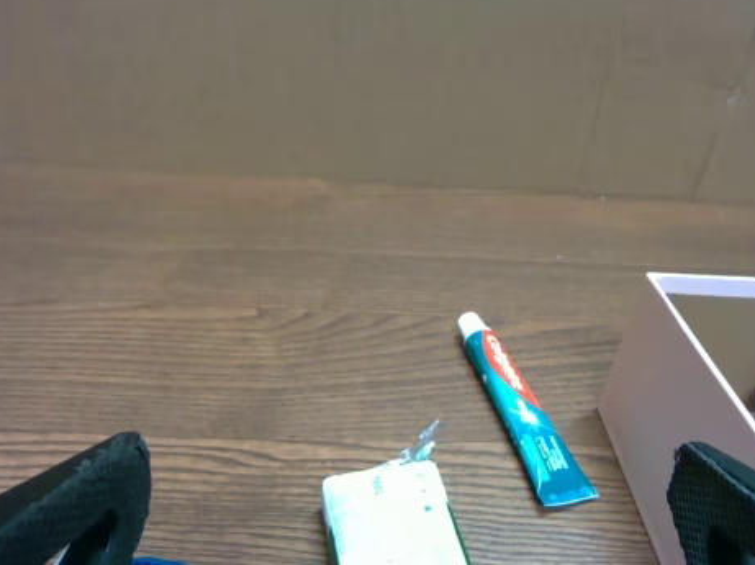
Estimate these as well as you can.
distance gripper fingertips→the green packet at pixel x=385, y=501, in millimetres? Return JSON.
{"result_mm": 161}
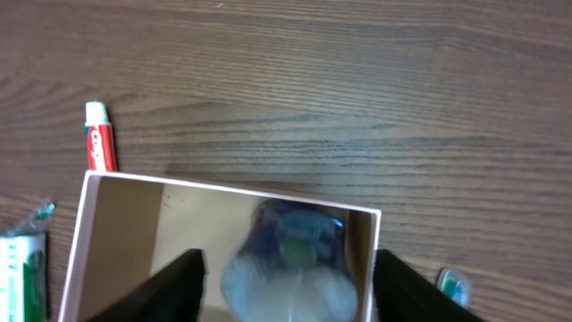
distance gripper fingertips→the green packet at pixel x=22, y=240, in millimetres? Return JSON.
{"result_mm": 293}
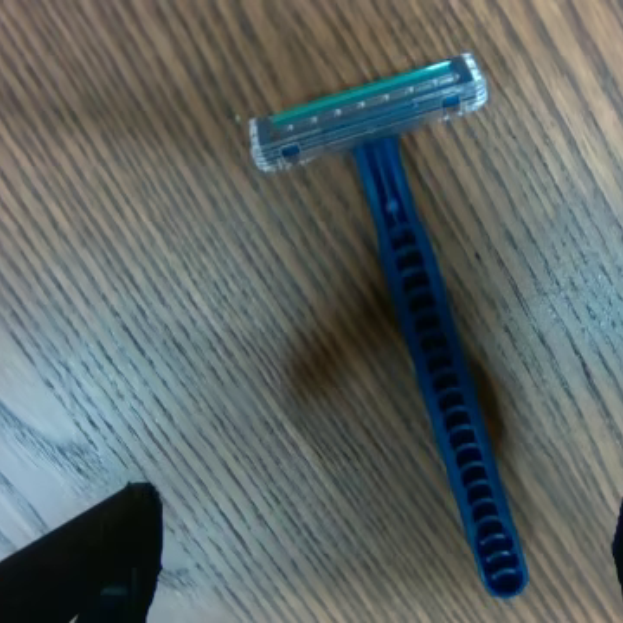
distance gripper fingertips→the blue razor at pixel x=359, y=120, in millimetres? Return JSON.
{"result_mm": 73}
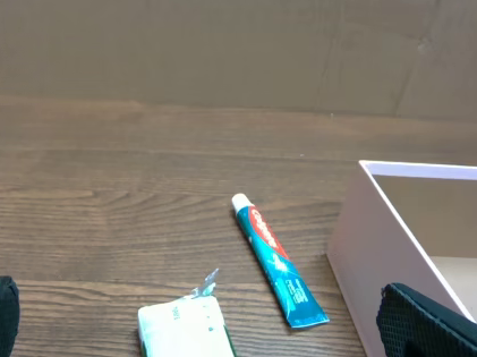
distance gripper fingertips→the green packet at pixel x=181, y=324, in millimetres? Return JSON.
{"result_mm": 161}
